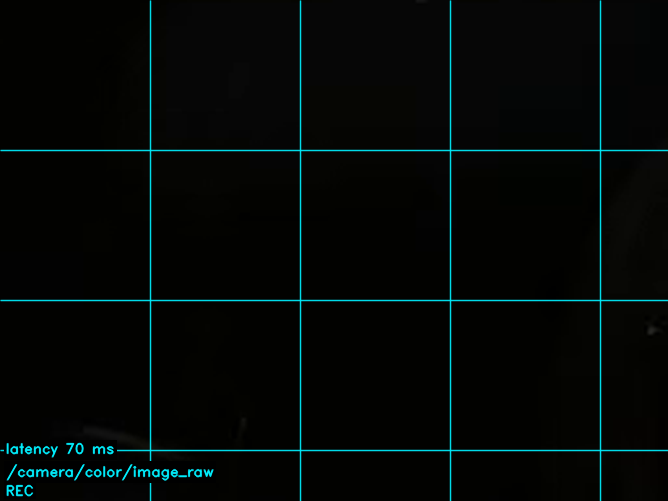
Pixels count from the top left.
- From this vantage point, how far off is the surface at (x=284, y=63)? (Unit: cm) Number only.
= 70.8
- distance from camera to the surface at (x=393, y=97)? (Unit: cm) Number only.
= 71.4
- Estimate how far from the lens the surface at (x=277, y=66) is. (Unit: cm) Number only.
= 70.7
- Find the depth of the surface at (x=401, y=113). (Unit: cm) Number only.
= 71.4
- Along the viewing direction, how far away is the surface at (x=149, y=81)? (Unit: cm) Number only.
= 70.2
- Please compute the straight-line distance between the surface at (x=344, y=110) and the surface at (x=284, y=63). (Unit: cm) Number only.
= 5.1
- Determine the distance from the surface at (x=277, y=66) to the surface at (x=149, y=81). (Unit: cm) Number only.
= 8.5
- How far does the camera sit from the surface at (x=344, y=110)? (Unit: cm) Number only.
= 71.1
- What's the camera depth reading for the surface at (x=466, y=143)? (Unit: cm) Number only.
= 71.4
